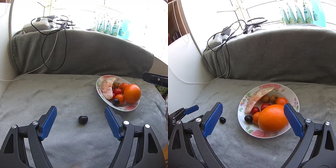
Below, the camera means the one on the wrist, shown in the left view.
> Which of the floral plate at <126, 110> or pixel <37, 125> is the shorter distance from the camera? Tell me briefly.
That's pixel <37, 125>.
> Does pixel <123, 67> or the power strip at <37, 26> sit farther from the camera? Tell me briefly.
Pixel <123, 67> is more distant.
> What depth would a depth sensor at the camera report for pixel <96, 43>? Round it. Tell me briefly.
It's roughly 30cm from the lens.
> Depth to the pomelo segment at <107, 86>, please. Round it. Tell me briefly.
26cm, roughly.
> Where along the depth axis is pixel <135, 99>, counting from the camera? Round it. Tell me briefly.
20cm from the camera.
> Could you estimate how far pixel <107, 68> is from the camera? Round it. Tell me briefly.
Approximately 38cm.
